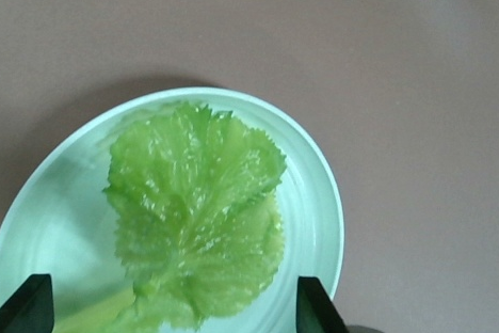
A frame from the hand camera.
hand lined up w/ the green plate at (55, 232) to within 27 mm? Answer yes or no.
No

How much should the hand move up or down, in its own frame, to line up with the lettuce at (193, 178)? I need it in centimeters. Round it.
4 cm up

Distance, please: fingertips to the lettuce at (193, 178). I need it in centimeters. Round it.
7 cm

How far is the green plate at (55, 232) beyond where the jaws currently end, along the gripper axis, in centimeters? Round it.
4 cm

